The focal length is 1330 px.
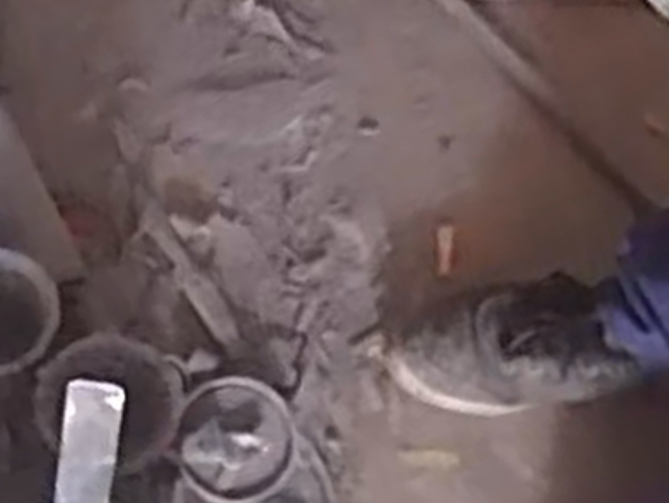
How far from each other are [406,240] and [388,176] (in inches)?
2.29

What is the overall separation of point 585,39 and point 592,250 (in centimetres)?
20.4

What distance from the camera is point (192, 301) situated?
42.31 inches

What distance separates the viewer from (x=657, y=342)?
102.8cm

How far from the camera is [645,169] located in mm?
1193

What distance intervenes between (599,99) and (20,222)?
51.8 centimetres

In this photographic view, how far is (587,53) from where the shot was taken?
123.6 cm

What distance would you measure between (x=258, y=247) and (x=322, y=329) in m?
0.09

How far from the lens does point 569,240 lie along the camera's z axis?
45.58 inches

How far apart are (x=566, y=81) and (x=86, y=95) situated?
416 mm

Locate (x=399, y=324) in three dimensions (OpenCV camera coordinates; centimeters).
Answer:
(4.9, 5.9, 110.4)

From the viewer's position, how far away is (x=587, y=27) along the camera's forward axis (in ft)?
4.09

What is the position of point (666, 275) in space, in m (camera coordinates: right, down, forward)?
(0.219, 0.017, 0.970)

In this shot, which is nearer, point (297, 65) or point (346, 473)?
point (346, 473)

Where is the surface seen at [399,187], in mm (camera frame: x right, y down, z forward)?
(52, -54, 1159)

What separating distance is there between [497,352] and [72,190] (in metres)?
0.36

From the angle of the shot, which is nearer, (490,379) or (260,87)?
(490,379)

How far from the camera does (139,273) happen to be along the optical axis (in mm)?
1087

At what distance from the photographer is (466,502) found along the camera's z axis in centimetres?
107.7

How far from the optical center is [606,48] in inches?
48.73
